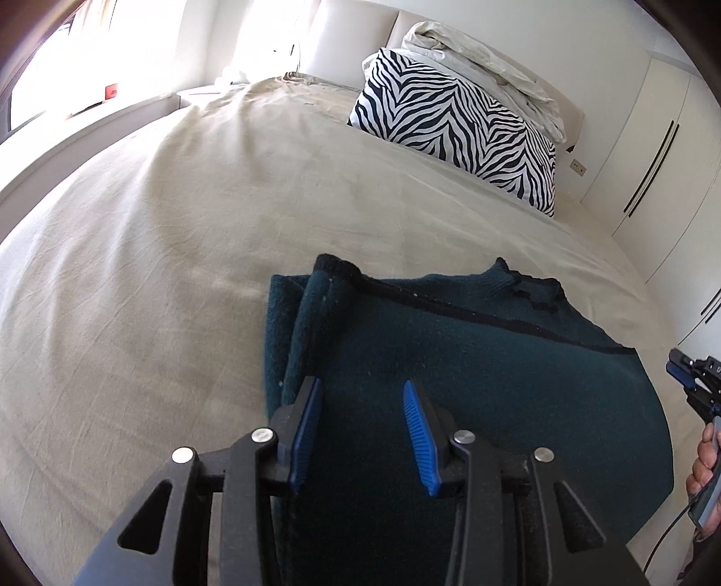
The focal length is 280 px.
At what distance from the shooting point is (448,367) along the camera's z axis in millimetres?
156

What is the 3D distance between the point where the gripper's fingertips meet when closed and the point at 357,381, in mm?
4

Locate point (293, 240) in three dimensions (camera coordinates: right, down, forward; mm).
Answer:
(-52, -54, 206)

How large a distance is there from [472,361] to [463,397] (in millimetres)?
28

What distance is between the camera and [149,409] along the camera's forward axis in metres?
0.098

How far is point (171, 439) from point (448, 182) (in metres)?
0.486

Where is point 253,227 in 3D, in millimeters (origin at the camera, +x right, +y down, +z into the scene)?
(-85, -67, 202)

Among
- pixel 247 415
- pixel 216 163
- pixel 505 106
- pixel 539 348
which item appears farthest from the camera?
pixel 505 106

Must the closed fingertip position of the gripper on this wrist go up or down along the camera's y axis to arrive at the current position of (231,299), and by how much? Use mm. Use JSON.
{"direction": "up", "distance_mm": 42}

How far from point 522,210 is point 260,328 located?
1.874 feet

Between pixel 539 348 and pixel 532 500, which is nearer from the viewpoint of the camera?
pixel 532 500

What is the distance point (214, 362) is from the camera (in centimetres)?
12.7

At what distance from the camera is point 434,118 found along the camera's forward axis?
0.508 meters

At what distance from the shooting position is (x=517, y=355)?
0.181 m

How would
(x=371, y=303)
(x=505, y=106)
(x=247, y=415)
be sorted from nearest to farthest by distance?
(x=247, y=415)
(x=371, y=303)
(x=505, y=106)

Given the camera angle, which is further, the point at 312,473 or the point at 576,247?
the point at 576,247

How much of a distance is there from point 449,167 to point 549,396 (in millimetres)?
511

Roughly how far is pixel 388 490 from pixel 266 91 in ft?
3.298

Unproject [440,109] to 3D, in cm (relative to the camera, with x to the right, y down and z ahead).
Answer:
(18.7, -47.1, 50.0)

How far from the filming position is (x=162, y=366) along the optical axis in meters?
0.114

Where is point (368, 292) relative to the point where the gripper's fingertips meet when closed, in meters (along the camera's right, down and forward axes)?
(0.005, -0.046, 0.039)

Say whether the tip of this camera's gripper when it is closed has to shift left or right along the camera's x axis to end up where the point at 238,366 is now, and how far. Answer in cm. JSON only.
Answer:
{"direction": "left", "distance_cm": 6.2}

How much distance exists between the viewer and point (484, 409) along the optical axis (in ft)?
0.476

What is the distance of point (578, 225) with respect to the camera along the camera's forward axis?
2.226 ft

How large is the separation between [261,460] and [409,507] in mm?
75

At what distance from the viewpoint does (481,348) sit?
17.4 centimetres

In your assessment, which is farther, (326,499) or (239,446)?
(326,499)
